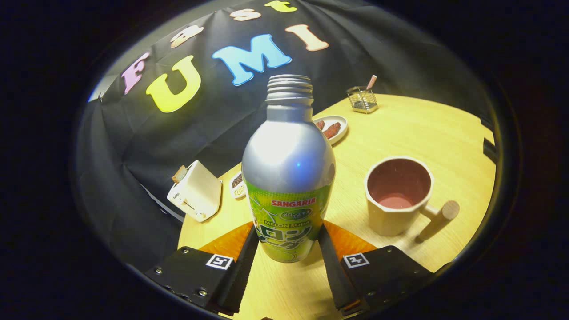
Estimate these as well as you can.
real distance the small dish at (237,183) to the silver bottle at (288,173) ... 45cm
depth to the oval plate at (332,127) ... 45cm
less depth (the white toaster at (195,192) vs the silver bottle at (288,173)) ... the silver bottle
the surface at (202,198) camera distance ... 37cm
the small dish at (237,183) range from camera ... 48cm
